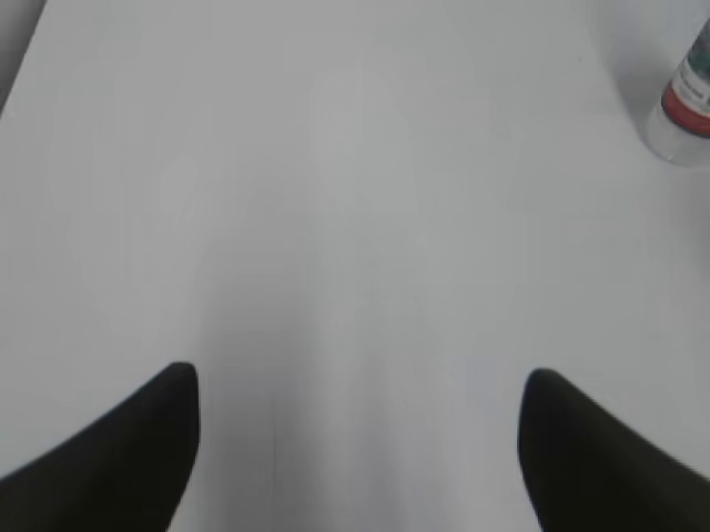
**Question:** How far apart sideways are the gripper tips and the label at (686, 96), and in what direction? Measure in mm. Answer in a sentence.
**Answer:** Laterally, the label at (686, 96) lies away from the gripper tips by 177 mm right.

**Question:** How much farther forward along the approach axis is the label at (686, 96) than the fingertips? Measure in mm. Answer in a sentence.
**Answer:** The forward offset of the label at (686, 96) from the gripper's fingertips along the gripper's pointing direction is 212 mm.

**Question:** Where is the label at (686, 96) vertically relative to where my hand is pointing, in the wrist camera image? Measure in mm. Answer in a sentence.
**Answer:** The end-effector-frame vertical offset from the gripper line to the label at (686, 96) comes out to 45 mm up.

